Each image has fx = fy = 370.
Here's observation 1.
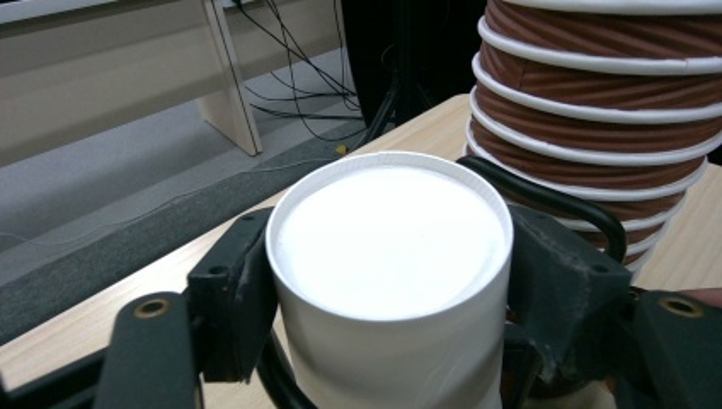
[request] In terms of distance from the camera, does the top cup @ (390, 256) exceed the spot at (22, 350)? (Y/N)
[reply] N.
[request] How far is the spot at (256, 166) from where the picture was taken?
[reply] Looks like 159.5 centimetres.
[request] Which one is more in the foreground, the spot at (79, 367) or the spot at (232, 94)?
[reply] That would be the spot at (79, 367).
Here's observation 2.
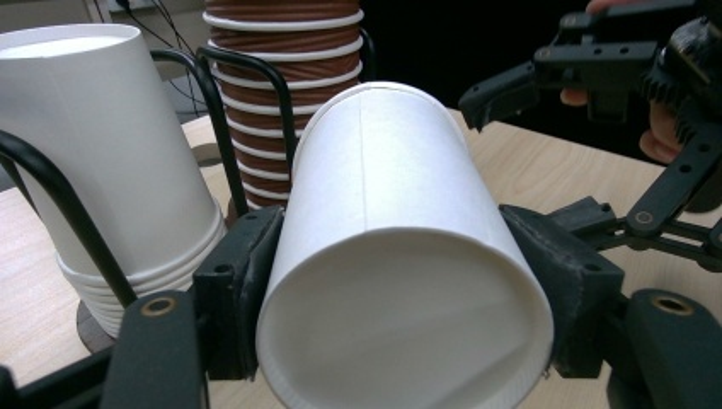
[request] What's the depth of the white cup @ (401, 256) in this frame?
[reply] The depth is 6.2 centimetres.
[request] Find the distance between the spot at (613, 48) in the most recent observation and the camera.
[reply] Somewhere near 16.4 centimetres.
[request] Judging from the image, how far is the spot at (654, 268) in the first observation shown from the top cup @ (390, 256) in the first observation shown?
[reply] It comes to 25.7 centimetres.
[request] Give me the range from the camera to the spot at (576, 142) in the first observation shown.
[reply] 11.7 centimetres, roughly.
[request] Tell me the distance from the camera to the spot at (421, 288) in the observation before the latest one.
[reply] Depth: 7.5 centimetres.
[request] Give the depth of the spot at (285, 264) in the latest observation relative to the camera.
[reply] The depth is 6.7 centimetres.
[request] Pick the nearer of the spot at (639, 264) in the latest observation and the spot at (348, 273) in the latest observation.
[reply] The spot at (348, 273) in the latest observation, I think.
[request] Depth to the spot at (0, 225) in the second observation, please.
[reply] Close to 27.9 centimetres.
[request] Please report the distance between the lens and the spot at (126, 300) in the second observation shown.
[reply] 15.2 centimetres, roughly.
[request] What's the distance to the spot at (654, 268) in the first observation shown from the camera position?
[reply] Somewhere near 24.8 centimetres.
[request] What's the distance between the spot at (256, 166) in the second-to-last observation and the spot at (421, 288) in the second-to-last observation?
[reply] Roughly 159.9 centimetres.
